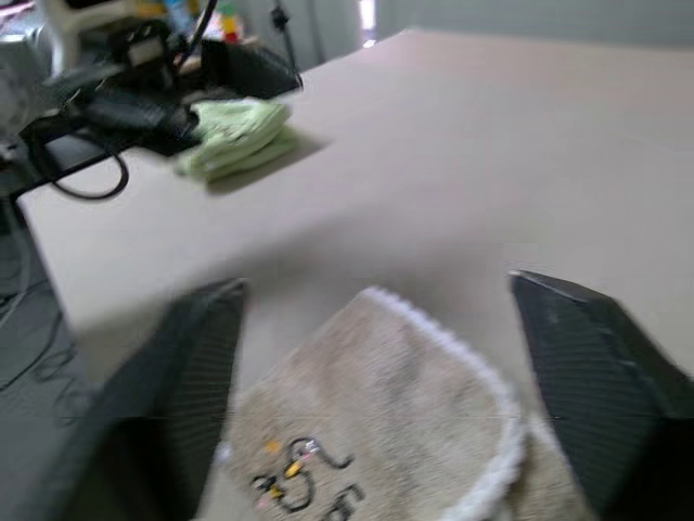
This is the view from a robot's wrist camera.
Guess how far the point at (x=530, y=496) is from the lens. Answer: Around 0.187 meters.
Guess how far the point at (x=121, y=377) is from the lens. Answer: Around 0.063 meters.
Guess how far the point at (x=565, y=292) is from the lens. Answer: Around 0.082 meters.
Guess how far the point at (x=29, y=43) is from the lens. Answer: Around 0.243 meters.
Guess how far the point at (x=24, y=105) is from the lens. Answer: Around 0.263 meters.
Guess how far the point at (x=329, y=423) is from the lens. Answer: Around 0.236 meters.
